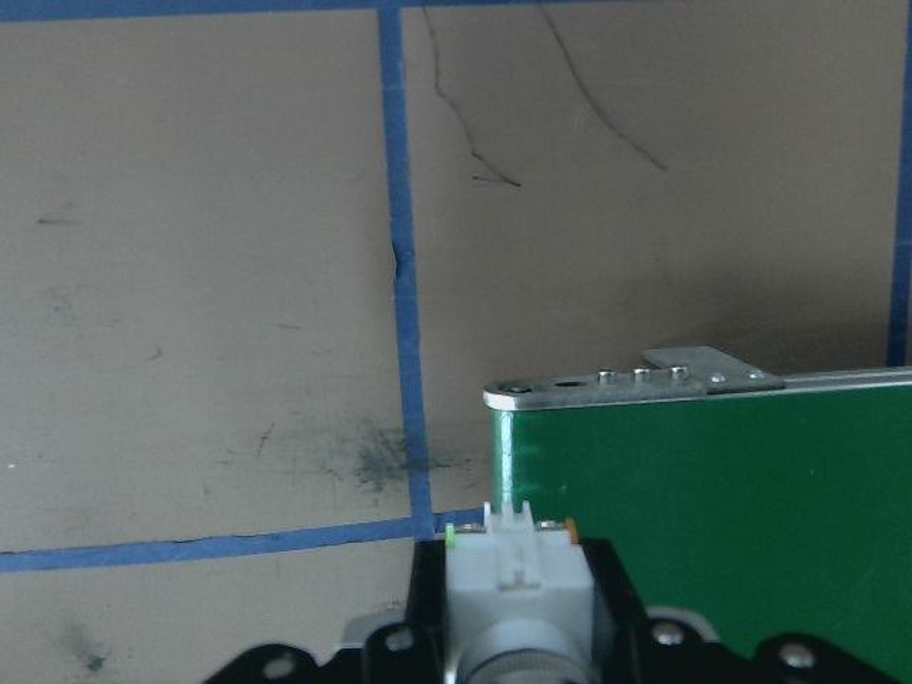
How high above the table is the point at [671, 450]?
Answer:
6.9 centimetres.
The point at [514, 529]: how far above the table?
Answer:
15.7 centimetres.
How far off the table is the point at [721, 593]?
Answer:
6.9 centimetres.
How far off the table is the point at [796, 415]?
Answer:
6.9 centimetres.
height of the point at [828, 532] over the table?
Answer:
6.8 centimetres.
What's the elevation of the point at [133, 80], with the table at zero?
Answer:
0.0 centimetres.
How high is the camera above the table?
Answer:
30.1 centimetres.
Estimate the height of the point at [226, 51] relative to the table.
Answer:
0.0 centimetres.
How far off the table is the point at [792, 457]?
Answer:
6.8 centimetres.
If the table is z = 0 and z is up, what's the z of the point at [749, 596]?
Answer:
6.9 centimetres.
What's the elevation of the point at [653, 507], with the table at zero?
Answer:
6.9 centimetres.
